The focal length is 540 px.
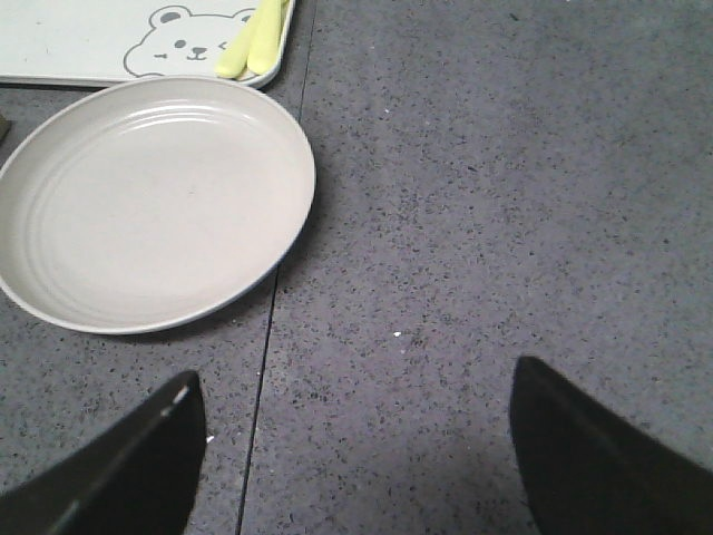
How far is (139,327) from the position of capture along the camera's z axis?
276mm

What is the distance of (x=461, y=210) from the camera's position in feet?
1.12

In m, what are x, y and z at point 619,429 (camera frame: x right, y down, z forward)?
(0.040, 0.027, 0.085)

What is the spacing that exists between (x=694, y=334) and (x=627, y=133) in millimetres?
150

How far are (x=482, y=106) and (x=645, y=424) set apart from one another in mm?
233

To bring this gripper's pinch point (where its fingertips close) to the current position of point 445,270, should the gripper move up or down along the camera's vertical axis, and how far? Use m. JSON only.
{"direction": "up", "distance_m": 0.023}

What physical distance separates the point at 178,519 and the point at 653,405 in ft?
0.81

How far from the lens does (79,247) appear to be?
0.34 meters

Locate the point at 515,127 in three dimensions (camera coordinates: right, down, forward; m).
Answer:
(0.108, -0.089, 0.380)

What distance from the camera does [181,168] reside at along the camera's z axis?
14.59 inches

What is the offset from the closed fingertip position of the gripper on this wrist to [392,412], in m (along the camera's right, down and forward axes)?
(0.016, 0.047, 0.156)

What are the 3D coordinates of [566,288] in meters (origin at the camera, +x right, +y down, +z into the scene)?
(0.116, 0.018, 0.308)

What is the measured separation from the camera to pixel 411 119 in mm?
390

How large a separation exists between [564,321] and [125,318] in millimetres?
239

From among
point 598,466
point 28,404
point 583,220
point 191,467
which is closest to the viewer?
point 598,466

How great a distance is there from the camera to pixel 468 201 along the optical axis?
0.35 metres

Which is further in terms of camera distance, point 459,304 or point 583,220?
point 583,220

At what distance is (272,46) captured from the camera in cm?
42.5

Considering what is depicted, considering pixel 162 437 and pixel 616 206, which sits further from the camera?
pixel 616 206

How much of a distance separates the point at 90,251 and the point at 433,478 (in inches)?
9.46

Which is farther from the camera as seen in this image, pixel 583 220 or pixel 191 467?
pixel 583 220

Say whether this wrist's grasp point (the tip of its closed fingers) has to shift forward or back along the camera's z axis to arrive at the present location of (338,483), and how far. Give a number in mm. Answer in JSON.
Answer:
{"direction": "forward", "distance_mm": 139}

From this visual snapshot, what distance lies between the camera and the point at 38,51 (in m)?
0.45

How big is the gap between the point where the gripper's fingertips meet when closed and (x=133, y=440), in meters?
0.05

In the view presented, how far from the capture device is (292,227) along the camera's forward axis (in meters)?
0.32

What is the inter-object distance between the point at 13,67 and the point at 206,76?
177 mm

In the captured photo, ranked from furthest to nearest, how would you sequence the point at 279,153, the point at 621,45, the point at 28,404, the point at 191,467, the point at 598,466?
the point at 621,45, the point at 279,153, the point at 28,404, the point at 191,467, the point at 598,466
